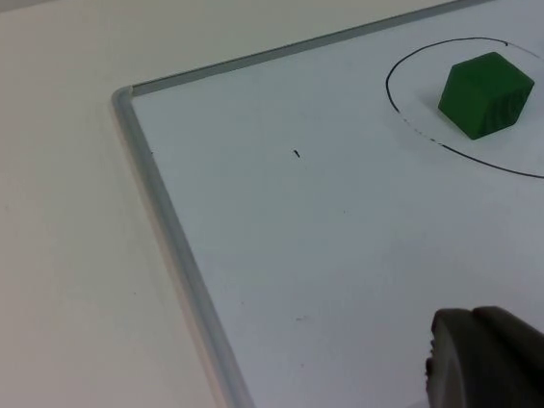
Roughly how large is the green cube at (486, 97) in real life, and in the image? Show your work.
Physical span ≈ 7.6 cm
Endpoints: (452, 69), (515, 120)
Span in the image = sqrt((515 - 452)^2 + (120 - 69)^2) = 81 px
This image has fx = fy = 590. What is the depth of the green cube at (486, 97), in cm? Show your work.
Depth = focal length * physical span / span in the image = 590 * 7.6 / 81 = 55.4 cm
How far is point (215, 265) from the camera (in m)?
0.45
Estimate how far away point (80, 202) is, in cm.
49.3
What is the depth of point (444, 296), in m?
0.43
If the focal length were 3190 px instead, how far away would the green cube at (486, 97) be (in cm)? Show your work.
Depth = focal length * physical span / span in the image = 3190 * 7.6 / 81 = 299.3 cm
